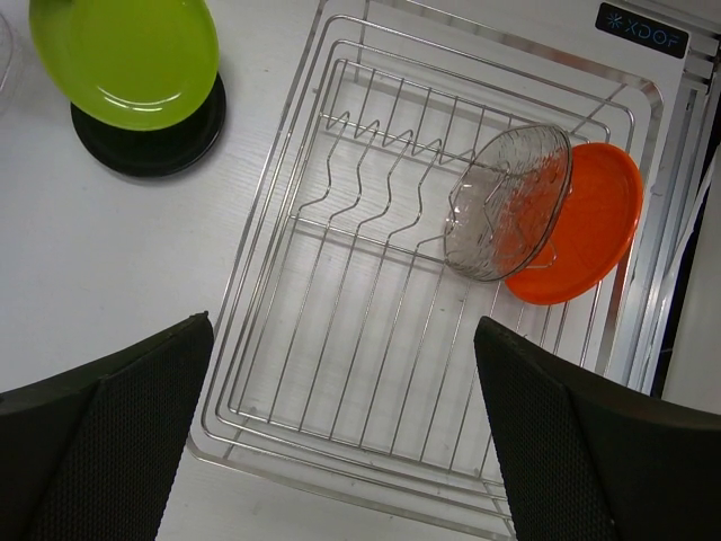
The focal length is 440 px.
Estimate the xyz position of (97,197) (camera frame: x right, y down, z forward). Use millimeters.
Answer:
(-266, -80, 442)

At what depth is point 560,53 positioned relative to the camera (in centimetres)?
49.0

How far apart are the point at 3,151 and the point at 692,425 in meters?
0.573

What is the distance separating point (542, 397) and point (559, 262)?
31.6 centimetres

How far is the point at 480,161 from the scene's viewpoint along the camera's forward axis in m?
0.466

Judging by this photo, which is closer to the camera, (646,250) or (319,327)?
(319,327)

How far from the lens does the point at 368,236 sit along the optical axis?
1.503ft

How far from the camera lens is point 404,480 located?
0.443 meters

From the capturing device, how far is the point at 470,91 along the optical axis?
477 millimetres

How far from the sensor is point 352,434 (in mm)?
443

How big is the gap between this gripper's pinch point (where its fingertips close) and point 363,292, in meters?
0.304

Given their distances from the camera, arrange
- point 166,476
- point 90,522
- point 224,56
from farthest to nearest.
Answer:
point 224,56 > point 166,476 > point 90,522

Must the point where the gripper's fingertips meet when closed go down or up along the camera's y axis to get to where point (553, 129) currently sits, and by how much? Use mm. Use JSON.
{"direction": "up", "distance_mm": 136}

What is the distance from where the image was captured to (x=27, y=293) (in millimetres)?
430

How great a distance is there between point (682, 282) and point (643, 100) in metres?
0.220

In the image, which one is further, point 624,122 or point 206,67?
point 624,122

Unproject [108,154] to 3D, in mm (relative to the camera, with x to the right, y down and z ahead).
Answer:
(-249, -121, 432)

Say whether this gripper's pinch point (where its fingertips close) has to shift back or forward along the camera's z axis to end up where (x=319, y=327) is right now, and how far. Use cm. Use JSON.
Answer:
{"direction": "forward", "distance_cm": 29.9}

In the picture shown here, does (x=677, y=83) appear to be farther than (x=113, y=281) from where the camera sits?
Yes

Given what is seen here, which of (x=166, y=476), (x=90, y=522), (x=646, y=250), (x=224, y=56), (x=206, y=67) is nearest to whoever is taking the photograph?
(x=90, y=522)

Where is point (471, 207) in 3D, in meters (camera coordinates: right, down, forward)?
(0.117, -0.073, 0.468)

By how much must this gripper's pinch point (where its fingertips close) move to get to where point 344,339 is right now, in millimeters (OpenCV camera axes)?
(-11, 47, 299)

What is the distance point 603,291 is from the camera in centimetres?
47.4

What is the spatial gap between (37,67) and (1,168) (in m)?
0.110

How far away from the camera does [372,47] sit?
1.552ft

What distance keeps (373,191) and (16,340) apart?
0.384 m

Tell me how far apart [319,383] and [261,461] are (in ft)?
0.311
